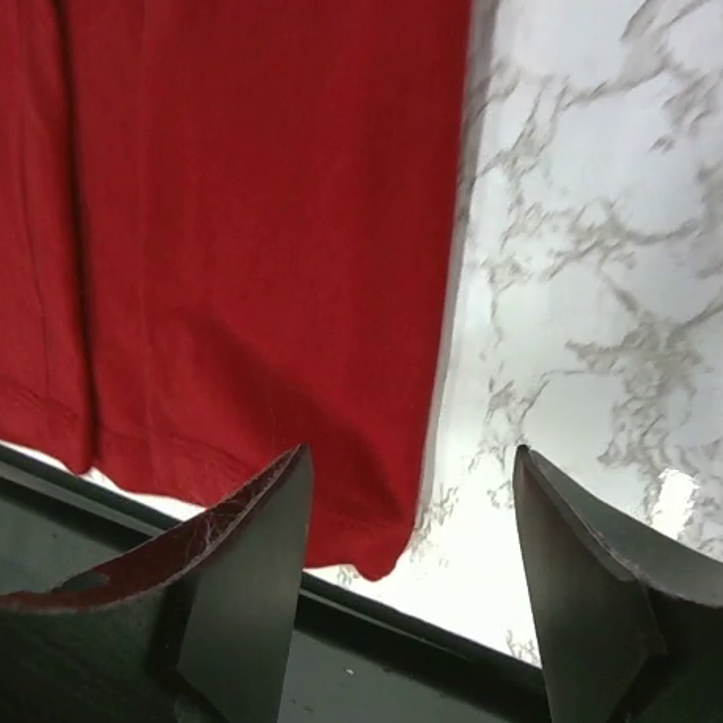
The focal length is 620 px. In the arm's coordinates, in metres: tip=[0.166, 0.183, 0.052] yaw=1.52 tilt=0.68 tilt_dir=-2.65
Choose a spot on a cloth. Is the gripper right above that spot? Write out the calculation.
Cloth: pixel (266, 148)
Spot straight below the gripper: (468, 407)
Error right in the picture ≈ -0.063 m
Error up in the picture ≈ 0.077 m
Picture right, in the arm's axes = (cos(yaw), sin(yaw)) = (cos(1.52), sin(1.52)) = (0.051, 0.999)
Picture up, in the arm's axes = (-sin(yaw), cos(yaw)) = (-0.999, 0.051)
Move = error right · picture right + error up · picture up = -0.063 · (0.051, 0.999) + 0.077 · (-0.999, 0.051) = (-0.080, -0.059) m
Target = tip + move = (0.166, 0.183) + (-0.080, -0.059) = (0.086, 0.124) m
Length of the move = √((-0.080)² + (-0.059)²) = 0.099 m
Lined up (within 0.02 m)? 0.099 ≥ 0.02, so no
